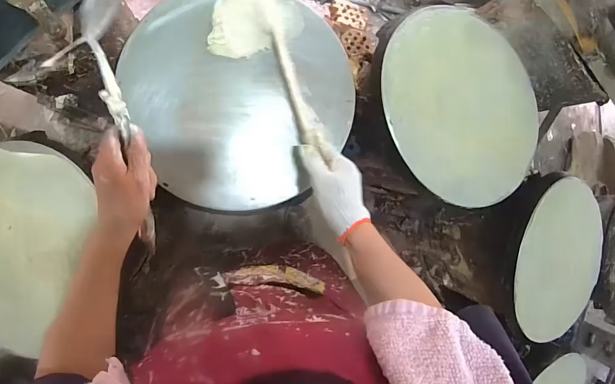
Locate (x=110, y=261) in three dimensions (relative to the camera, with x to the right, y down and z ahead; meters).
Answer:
(-0.200, 0.073, 0.352)

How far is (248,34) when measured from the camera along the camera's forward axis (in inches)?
22.67

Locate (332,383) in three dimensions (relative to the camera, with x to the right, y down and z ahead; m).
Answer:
(0.022, 0.124, 0.229)

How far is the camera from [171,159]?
571 millimetres

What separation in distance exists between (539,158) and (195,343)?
2.01 m

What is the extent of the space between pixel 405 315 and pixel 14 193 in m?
0.57

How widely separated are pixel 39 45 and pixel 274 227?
0.98 metres

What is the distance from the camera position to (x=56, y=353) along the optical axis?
0.32m

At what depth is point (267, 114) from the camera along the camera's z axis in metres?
0.61

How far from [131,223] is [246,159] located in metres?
0.27

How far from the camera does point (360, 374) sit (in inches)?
9.46

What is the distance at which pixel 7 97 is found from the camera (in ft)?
3.69

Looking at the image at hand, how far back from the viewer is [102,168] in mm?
342

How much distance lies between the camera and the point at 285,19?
1.943 ft

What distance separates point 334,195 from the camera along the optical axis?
20.73 inches

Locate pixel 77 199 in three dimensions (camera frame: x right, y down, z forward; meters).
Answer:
(-0.336, 0.012, 0.492)
